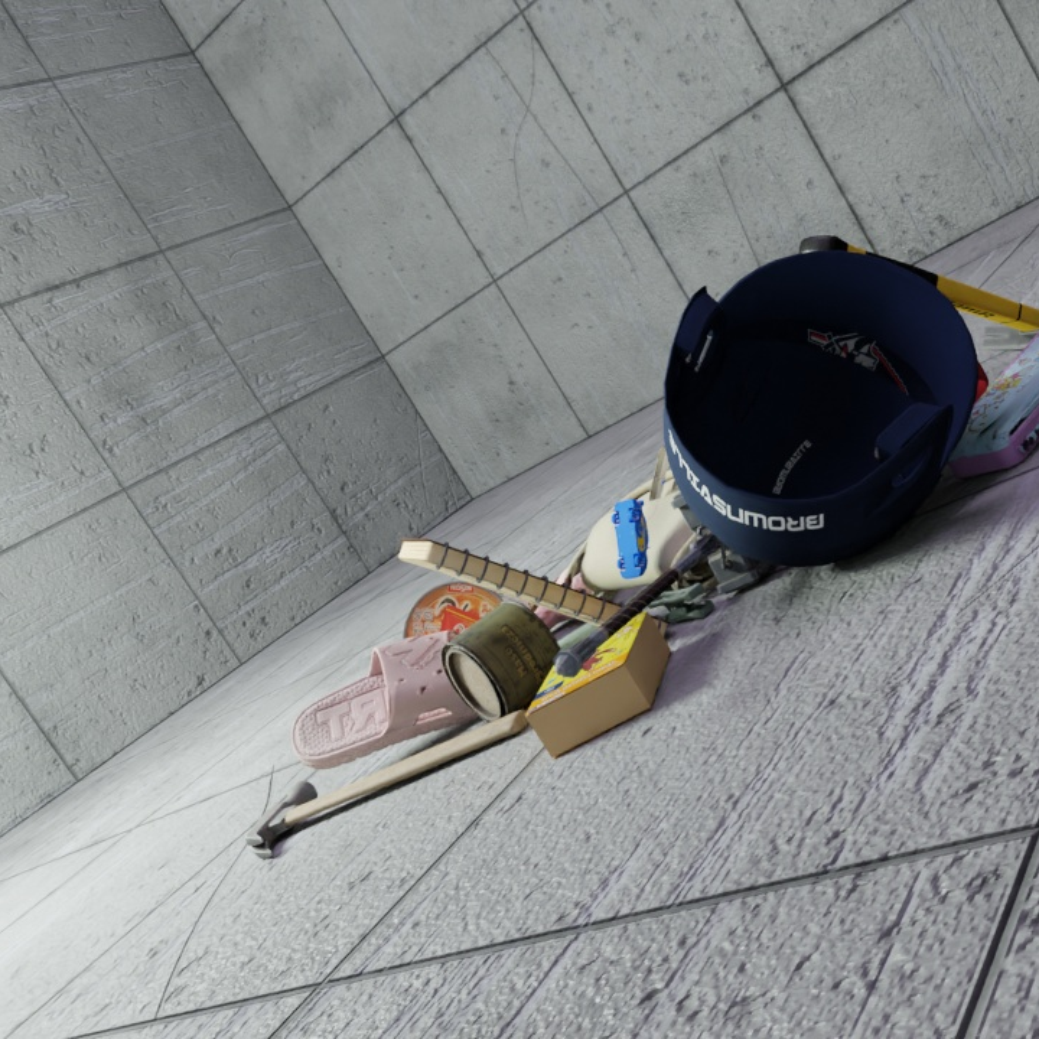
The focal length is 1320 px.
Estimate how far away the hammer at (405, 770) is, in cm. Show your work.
Edge pixels: (248, 845), (517, 712)
Real size across the view ≈ 27.4 cm
Size in the image = √((517 − 248)² + (845 − 712)²) = 300 px
Distance = focal length × real size ÷ size in the image = 1320 × 27.4 ÷ 300 = 120.6 cm
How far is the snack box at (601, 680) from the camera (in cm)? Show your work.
Edge pixels: (535, 733), (669, 644)
Real size across the view ≈ 12.7 cm
Size in the image = √((669 − 535)² + (733 − 644)²) = 161 px
Distance = focal length × real size ÷ size in the image = 1320 × 12.7 ÷ 161 = 104.1 cm
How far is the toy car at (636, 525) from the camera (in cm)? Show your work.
Edge pixels: (651, 480), (638, 576)
Real size across the view ≈ 9.2 cm
Size in the image = √((651 − 638)² + (576 − 480)²) = 97 px
Distance = focal length × real size ÷ size in the image = 1320 × 9.2 ÷ 97 = 125.2 cm
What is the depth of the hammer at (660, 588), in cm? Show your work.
Edge pixels: (553, 668), (738, 555)
Real size across the view ≈ 17.2 cm
Size in the image = √((738 − 553)² + (668 − 555)²) = 217 px
Distance = focal length × real size ÷ size in the image = 1320 × 17.2 ÷ 217 = 104.6 cm
